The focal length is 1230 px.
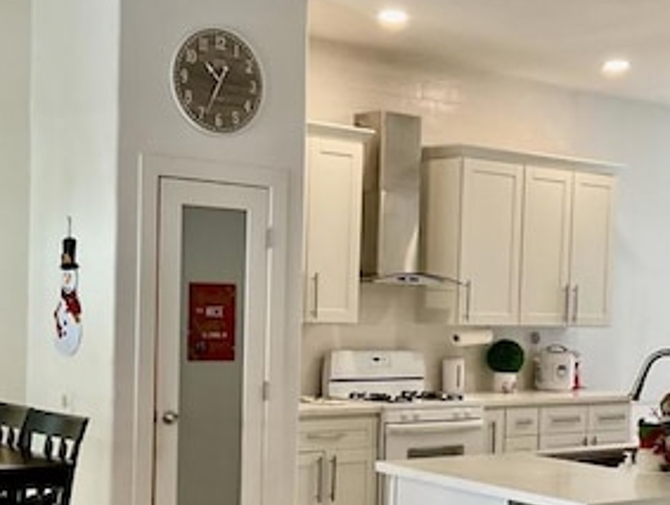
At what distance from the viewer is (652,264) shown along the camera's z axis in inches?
343

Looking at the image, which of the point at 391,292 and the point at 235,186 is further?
the point at 391,292

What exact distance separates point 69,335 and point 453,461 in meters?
2.17

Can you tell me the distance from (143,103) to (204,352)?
1.13 m

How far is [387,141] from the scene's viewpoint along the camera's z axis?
6984mm

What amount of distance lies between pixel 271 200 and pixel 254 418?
1023 mm

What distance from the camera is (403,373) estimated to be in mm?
7157

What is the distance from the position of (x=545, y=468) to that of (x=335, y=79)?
11.5 feet

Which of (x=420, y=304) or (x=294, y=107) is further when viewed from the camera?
(x=420, y=304)

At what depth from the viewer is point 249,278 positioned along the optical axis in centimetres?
580

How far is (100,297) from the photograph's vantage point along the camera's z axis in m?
5.50

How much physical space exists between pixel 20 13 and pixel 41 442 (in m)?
2.03

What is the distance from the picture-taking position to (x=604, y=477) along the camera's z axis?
13.3 feet

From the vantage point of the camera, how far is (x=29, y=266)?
6.04m

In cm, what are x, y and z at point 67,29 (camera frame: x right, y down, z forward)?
(-120, -100, 583)

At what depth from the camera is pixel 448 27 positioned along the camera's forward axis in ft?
21.8

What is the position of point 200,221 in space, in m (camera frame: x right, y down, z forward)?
(-0.60, -0.13, 5.66)

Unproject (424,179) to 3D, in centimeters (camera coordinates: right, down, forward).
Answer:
(54, -43, 736)

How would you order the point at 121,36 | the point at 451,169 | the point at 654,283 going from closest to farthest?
1. the point at 121,36
2. the point at 451,169
3. the point at 654,283

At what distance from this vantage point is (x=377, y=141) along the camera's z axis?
7.02 meters

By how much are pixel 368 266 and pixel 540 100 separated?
1.95 m

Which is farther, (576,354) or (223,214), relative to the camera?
(576,354)

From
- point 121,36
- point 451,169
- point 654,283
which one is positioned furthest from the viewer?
point 654,283
